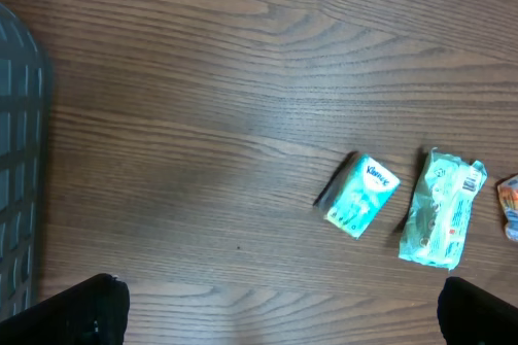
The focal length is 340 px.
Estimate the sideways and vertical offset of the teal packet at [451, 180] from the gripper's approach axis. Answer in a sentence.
The in-plane displacement from the gripper axis to the teal packet at [451, 180] amounts to 17.6 cm right and 8.7 cm down.
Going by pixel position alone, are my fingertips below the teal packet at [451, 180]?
Yes.
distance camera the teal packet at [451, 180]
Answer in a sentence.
The teal packet at [451, 180] has a depth from the camera of 34.2 cm.
